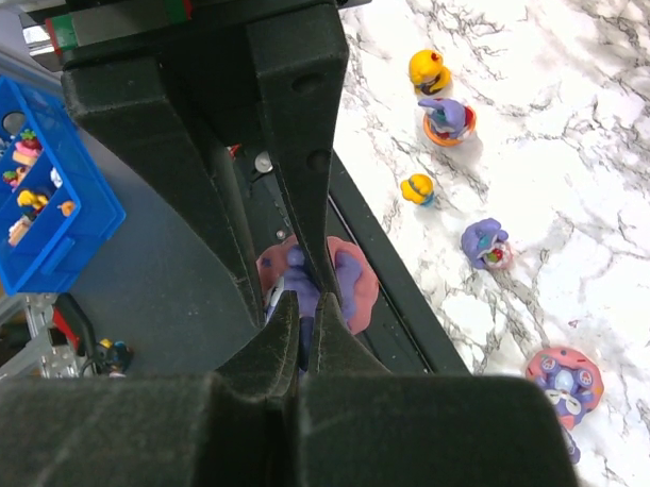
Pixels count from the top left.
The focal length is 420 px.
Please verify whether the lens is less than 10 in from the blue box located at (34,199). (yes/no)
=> No.
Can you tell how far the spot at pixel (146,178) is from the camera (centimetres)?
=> Approx. 11.1 cm.
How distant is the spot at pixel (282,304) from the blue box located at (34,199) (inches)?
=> Approx. 30.6 in.
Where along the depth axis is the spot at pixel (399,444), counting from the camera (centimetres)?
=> Approx. 3.0 cm.
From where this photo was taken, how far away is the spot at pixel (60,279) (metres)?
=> Approx. 0.683 m.
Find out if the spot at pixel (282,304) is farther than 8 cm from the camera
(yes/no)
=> Yes.
